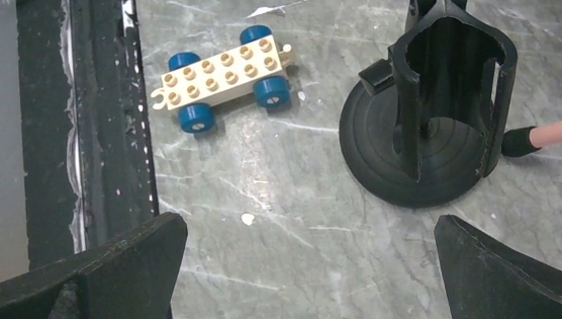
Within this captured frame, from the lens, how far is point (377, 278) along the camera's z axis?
308 mm

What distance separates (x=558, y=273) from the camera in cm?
8.6

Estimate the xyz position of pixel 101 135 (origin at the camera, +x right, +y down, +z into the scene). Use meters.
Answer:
(-0.154, -0.021, 0.395)

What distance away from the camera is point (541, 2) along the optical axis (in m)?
0.323

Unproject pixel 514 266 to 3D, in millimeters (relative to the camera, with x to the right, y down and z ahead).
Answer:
(52, 24, 91)

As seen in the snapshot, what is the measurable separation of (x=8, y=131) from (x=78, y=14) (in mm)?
124

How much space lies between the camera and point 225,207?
0.352 metres

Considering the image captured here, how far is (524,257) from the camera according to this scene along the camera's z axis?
0.316 ft

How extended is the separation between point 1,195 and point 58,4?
0.185 meters

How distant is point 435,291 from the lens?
296mm

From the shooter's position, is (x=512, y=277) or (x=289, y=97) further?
(x=289, y=97)

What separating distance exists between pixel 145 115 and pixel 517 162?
30.2 centimetres

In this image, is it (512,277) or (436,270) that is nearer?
(512,277)

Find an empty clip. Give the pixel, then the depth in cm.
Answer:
(446, 72), 15.6 cm

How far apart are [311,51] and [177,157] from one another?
14.2 centimetres

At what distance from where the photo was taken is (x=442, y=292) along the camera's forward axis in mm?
295

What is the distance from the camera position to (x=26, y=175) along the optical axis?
403mm
